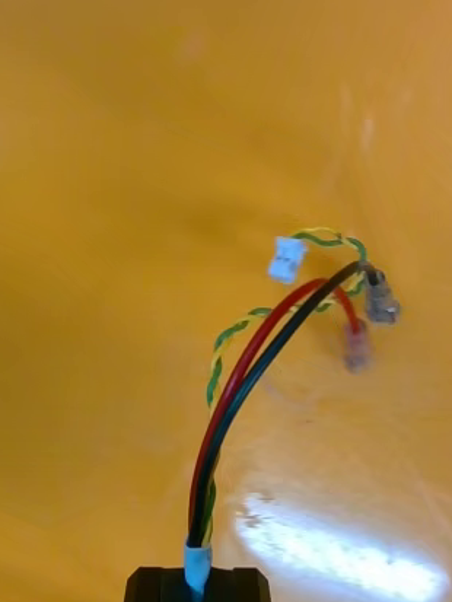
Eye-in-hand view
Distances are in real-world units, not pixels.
line length the point at (446, 9) to the point at (207, 279) = 78 millimetres.
the point at (295, 499)/the point at (207, 279) closer to camera = The point at (207, 279).
camera range to the point at (13, 330) = 149 millimetres.
the point at (446, 9) depth estimate = 120 millimetres.
range to the point at (123, 206) = 137 millimetres.
spatial distance the point at (134, 486) to the point at (123, 206) = 83 millimetres.
